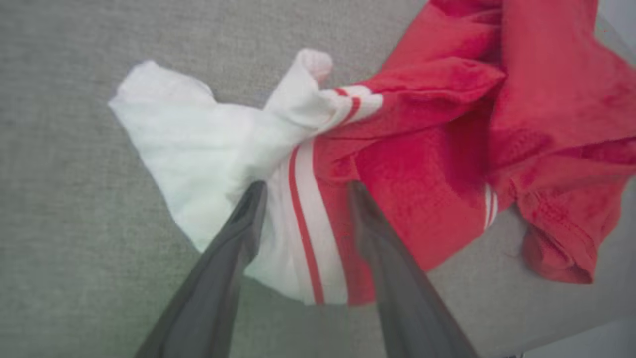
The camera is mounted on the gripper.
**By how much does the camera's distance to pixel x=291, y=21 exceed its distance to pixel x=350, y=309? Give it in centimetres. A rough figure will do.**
2 centimetres

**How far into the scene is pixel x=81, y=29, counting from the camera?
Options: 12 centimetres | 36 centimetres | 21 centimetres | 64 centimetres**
12 centimetres

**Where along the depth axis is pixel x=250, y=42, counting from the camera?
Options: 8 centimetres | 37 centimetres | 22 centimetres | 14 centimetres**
14 centimetres

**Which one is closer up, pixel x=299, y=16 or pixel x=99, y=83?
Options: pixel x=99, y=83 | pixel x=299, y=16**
pixel x=99, y=83

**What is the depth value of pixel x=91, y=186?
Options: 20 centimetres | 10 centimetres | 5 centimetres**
10 centimetres

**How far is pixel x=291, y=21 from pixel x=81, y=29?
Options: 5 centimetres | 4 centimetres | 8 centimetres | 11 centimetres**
11 centimetres

